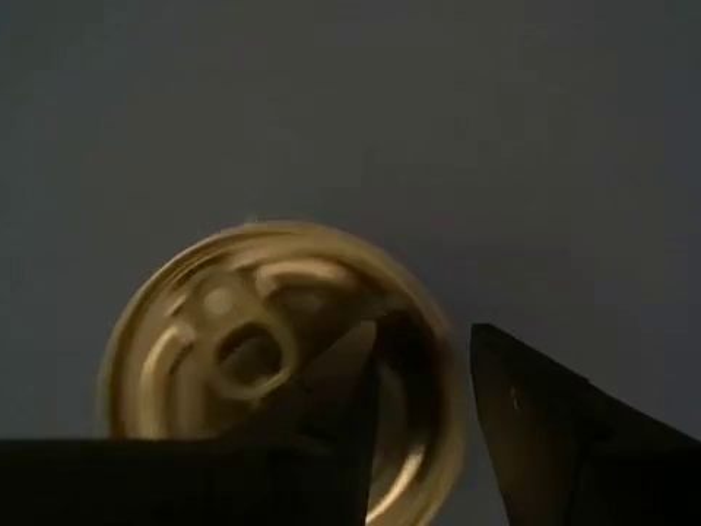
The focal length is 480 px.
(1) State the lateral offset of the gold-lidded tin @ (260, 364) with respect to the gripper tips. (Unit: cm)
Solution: 4.1 cm left
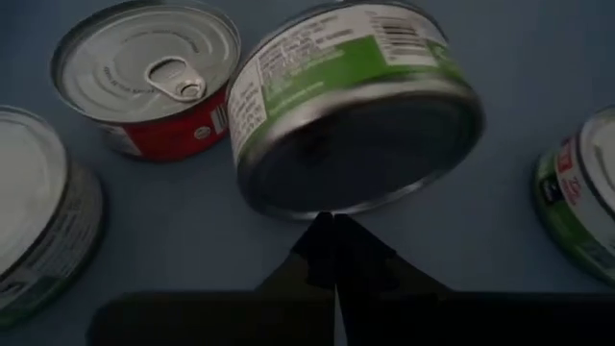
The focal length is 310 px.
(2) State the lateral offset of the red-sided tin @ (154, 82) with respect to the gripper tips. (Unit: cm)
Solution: 8.0 cm left
